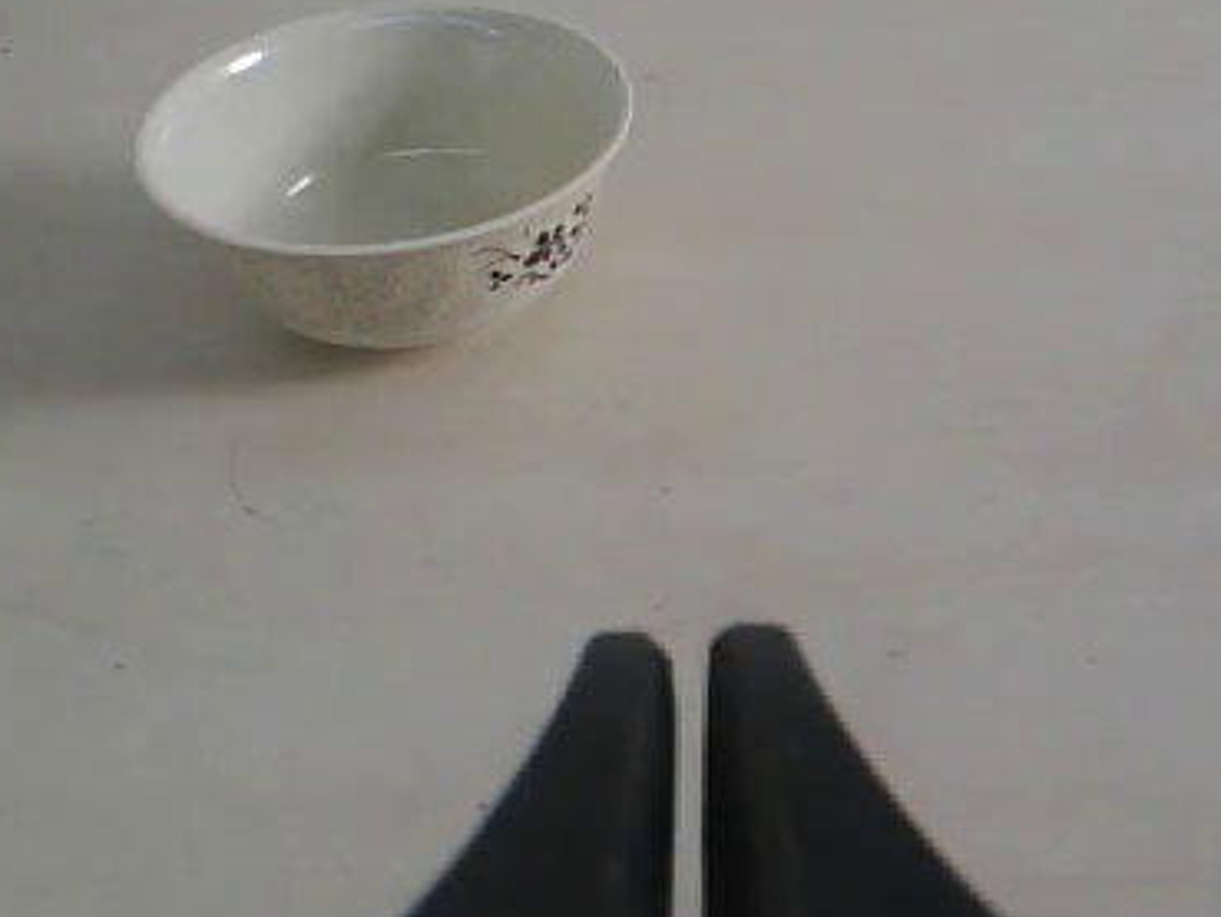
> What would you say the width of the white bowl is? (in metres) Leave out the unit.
0.110
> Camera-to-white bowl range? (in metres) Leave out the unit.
0.473
